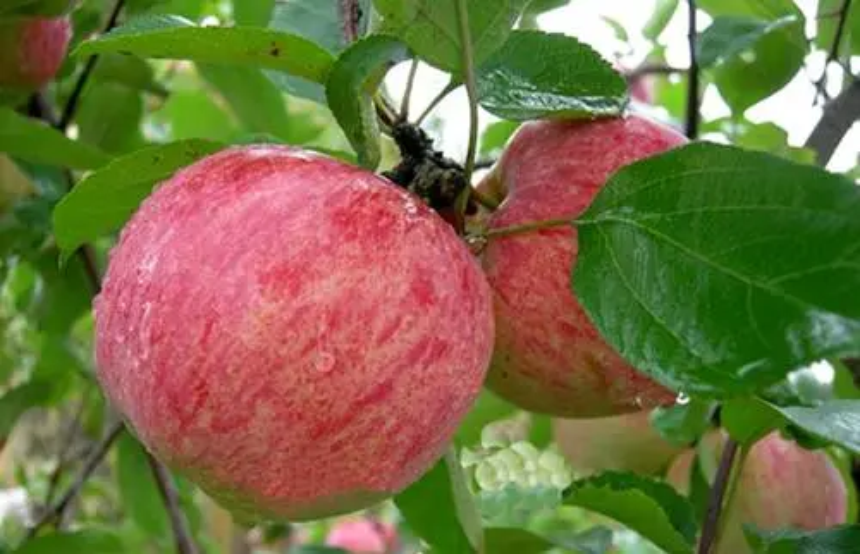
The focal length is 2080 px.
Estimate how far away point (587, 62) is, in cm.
44.1
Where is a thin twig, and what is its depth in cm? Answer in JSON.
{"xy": [79, 479], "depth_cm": 68.4}
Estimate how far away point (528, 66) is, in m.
0.441
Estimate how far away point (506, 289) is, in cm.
44.7
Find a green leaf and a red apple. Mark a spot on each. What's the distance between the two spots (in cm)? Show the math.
Green leaf: pixel (212, 47), depth ≈ 41.4 cm
Red apple: pixel (293, 332), depth ≈ 38.5 cm
Offset across the image ≈ 5.9 cm
Depth offset = 41.4 - 38.5 = 2.9 cm
Straight-line distance = sqrt(offset across the image^2 + depth offset^2) = sqrt(5.9^2 + 2.9^2) = 6.6 cm
